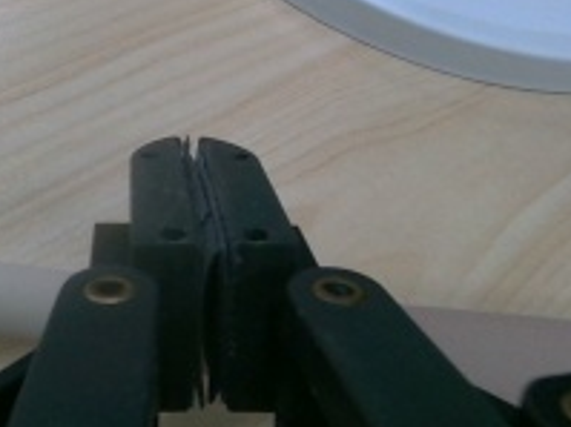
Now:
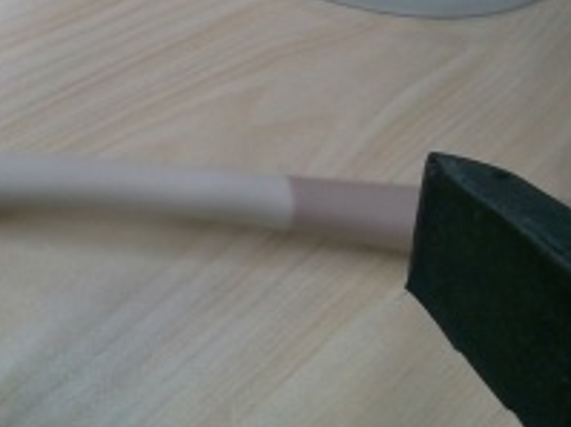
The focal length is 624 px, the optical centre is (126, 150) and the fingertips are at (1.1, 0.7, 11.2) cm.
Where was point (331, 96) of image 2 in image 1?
[420, 218]
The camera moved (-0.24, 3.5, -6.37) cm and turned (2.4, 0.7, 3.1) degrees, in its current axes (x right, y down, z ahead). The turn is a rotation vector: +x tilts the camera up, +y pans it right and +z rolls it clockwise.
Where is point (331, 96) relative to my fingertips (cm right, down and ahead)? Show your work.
In image 1: (420, 218)
Lens distortion: small
Corrected for the turn = (420, 218) rotated by (-2.4, -0.7, -3.1) degrees = (416, 228)
Disparity in y = 228 - 96 = 132 px
Pixels from centre = 228 - 150 = 78 px
Depth = (focal length × move down - pixels from centre × move ahead) / disparity = (624 × 3.5 - 78 × (-6.37)) / 132 = (2184 - (-496.86)) / 132 = 2680.86 / 132 = 20.3 cm
Right of the camera = (x - centre x) × depth / focal length = (331 - 126) × 20.3 / 624 = 6.7 cm
Down from the camera = (y - centre y) × depth / focal length = (96 - 150) × 20.3 / 624 = -1.8 cm
Offset = (right, down, depth) - fingertips = (6.7, -1.8, 20.3) - (1.1, 0.7, 11.2) = (5.6, -2.5, 9.1) cm
Between the fingers? no
